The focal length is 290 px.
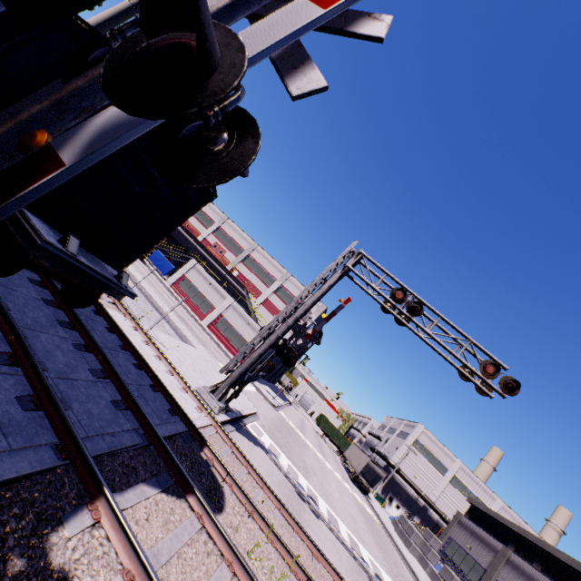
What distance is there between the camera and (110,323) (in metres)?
8.88

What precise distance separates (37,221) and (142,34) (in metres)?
5.24

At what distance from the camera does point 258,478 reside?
906 cm

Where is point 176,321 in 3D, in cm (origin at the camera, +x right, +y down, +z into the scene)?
(-798, 219, 2034)

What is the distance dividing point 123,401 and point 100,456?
1.66m

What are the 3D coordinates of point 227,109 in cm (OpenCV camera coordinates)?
(-41, -117, 188)

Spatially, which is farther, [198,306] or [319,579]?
[198,306]

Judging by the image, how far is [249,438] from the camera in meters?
13.2

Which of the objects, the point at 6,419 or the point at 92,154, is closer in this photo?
the point at 92,154

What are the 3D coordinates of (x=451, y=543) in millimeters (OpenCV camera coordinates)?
(16623, 26082, 29969)

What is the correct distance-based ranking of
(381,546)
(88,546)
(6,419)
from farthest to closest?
(381,546) → (6,419) → (88,546)

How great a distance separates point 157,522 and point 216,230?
50.9m

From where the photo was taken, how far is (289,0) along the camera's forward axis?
88.1 inches

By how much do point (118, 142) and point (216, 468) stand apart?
8000 millimetres

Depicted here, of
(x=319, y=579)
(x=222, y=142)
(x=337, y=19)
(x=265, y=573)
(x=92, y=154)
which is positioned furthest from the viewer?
(x=319, y=579)

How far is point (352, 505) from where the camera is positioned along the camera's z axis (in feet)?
76.9

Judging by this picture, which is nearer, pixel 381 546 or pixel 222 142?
pixel 222 142

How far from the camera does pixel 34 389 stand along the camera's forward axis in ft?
13.9

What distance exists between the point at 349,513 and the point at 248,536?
17.2 meters

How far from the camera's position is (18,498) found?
122 inches

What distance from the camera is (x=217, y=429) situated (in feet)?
31.0

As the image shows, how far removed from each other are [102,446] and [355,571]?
11763 millimetres

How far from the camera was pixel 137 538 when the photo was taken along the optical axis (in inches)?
152
